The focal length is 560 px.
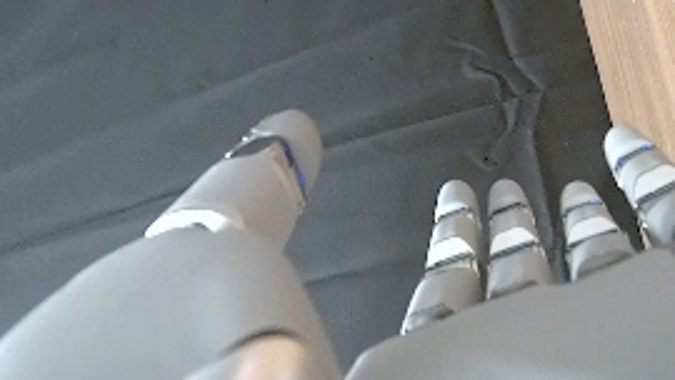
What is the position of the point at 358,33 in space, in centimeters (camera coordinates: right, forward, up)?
(2.3, 52.2, 13.6)

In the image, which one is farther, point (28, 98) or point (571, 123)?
point (28, 98)

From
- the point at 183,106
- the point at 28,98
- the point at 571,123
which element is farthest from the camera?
the point at 28,98

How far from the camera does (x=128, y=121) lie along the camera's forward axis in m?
0.59

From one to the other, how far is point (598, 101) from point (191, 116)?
37.9 cm

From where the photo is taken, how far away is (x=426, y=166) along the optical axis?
0.48 meters

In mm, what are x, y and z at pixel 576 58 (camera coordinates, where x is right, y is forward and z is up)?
(210, 453, 106)

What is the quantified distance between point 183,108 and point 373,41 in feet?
0.64

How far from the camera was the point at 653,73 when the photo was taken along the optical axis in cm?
31.4

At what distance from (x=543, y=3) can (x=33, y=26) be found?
536 millimetres

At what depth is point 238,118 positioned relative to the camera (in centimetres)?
54.7

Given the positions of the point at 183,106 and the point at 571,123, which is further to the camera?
the point at 183,106

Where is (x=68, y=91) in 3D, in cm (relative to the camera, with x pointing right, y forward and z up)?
(-26.4, 62.1, 9.4)

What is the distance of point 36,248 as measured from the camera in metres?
0.59

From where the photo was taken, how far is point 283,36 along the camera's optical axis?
549 millimetres

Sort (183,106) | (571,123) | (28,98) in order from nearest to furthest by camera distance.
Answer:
(571,123) → (183,106) → (28,98)

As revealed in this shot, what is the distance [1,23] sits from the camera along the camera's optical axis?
0.68 metres

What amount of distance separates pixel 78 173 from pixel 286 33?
0.777 ft

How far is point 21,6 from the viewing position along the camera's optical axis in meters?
0.67

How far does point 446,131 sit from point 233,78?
214mm

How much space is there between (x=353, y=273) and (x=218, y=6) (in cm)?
28.7

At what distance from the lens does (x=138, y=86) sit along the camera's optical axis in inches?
23.34
